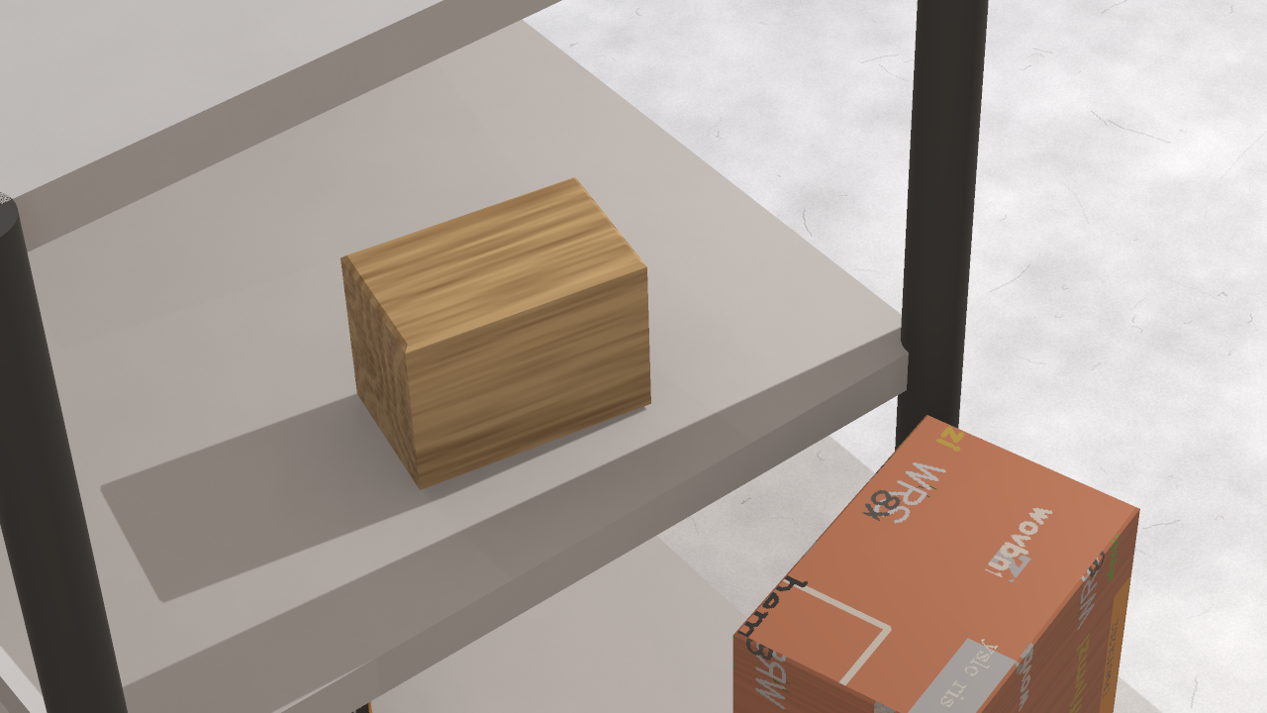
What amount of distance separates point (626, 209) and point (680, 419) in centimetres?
8.7

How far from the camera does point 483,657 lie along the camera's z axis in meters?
0.945

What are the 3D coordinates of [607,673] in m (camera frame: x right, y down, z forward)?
(-0.008, 0.102, 0.938)

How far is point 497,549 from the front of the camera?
734mm

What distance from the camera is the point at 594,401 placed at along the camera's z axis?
0.758 m

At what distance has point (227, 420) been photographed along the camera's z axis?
0.770 m

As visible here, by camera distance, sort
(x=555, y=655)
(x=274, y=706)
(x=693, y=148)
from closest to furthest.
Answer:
1. (x=274, y=706)
2. (x=555, y=655)
3. (x=693, y=148)

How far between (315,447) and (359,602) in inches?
2.24

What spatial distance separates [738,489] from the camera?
1016 mm

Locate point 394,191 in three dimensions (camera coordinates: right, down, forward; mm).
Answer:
(-68, -47, 838)

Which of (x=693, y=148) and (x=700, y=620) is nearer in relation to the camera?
(x=700, y=620)

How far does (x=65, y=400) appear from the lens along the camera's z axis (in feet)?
2.551

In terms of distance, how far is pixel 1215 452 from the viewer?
3.360ft

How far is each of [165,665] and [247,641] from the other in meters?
0.021

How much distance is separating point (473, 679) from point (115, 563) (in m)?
0.225

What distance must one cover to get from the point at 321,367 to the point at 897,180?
40.6cm

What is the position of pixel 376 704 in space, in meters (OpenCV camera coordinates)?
(-0.082, 0.111, 0.931)

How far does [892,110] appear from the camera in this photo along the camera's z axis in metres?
1.170

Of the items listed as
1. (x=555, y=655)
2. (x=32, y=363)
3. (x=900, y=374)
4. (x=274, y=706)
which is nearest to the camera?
(x=32, y=363)

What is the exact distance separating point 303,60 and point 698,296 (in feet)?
0.766

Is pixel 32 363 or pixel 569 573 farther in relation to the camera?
pixel 569 573

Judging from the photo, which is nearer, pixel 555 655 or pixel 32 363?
pixel 32 363

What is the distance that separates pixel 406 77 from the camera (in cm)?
87.7
